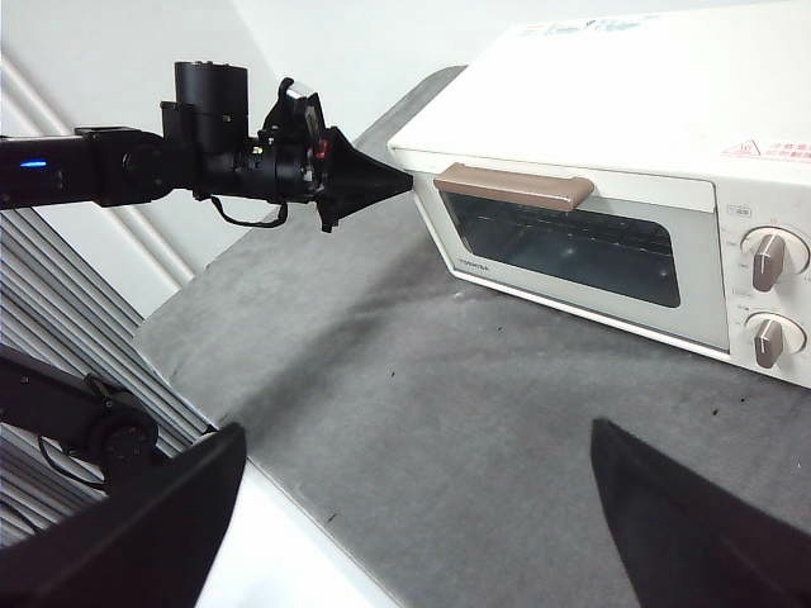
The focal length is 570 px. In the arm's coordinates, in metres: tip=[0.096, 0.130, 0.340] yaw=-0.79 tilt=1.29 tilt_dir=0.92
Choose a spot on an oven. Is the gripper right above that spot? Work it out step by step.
Oven: pixel (608, 190)
Spot straight below the gripper: below the picture
Error right in the picture ≈ 0.081 m
Error up in the picture ≈ 0.273 m
Picture right, in the arm's axes = (cos(yaw), sin(yaw)) = (cos(-0.79), sin(-0.79)) = (0.704, -0.710)
Picture up, in the arm's axes = (-sin(yaw), cos(yaw)) = (0.710, 0.704)
Move = error right * picture right + error up * picture up = 0.081 * (0.704, -0.710) + 0.273 * (0.710, 0.704) = (0.251, 0.135) m
New position = tip + move = (0.096, 0.130) + (0.251, 0.135) = (0.347, 0.265) m
Length of the move = sqrt(0.251^2 + 0.135^2) = 0.285 m
Lined up (within 0.02 m)? 0.285 >= 0.02, so no
